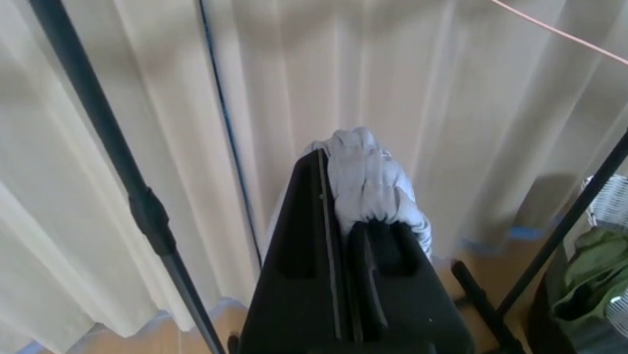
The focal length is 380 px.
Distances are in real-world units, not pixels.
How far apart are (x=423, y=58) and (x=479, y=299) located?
80.4cm

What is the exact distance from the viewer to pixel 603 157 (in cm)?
103.4

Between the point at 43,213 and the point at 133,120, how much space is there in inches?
10.66

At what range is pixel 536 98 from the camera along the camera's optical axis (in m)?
0.83

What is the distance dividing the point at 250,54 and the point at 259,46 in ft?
0.11

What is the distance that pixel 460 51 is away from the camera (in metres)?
0.74

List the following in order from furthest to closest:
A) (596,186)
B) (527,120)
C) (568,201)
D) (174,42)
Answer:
(568,201) → (527,120) → (596,186) → (174,42)

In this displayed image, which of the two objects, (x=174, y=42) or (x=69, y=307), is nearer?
(x=174, y=42)

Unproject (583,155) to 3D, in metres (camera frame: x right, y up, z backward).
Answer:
(0.724, 0.058, -1.021)

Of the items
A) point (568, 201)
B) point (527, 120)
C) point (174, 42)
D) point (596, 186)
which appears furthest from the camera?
point (568, 201)

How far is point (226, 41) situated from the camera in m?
0.54

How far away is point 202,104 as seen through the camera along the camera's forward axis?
0.62m

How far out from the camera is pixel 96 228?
0.82m

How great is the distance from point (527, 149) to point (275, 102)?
2.172 ft

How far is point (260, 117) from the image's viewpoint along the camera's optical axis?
68.0 cm

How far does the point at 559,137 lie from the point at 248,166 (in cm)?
78.2

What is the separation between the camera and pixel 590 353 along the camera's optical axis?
2.815 ft

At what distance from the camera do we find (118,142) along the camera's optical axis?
341 mm

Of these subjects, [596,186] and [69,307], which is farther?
[69,307]

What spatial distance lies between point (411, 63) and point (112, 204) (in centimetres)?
65.4

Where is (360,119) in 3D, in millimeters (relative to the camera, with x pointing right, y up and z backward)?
(96, 122, -803)

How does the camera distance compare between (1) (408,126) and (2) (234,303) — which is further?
(2) (234,303)

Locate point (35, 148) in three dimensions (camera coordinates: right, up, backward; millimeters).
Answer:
(-487, 50, -635)
